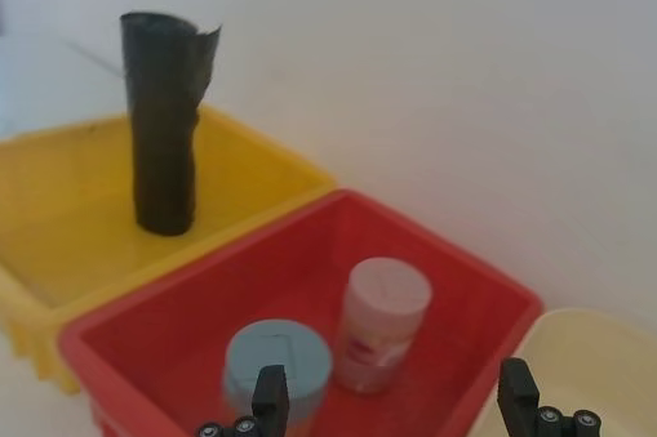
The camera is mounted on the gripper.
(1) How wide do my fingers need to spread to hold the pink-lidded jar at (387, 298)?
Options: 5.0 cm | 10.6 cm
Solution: 5.0 cm
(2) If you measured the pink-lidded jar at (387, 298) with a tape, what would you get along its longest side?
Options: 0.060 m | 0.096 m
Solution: 0.096 m
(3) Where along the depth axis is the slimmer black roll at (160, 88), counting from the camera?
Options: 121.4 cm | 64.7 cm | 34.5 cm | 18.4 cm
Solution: 34.5 cm
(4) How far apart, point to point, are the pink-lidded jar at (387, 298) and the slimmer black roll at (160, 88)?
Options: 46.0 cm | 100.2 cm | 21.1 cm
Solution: 21.1 cm
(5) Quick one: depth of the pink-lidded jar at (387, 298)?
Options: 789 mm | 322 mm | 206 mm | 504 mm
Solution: 322 mm
